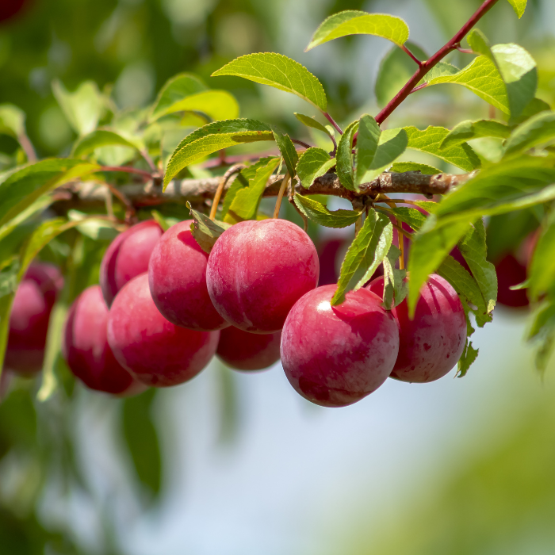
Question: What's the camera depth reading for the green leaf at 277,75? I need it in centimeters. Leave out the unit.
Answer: 31.2

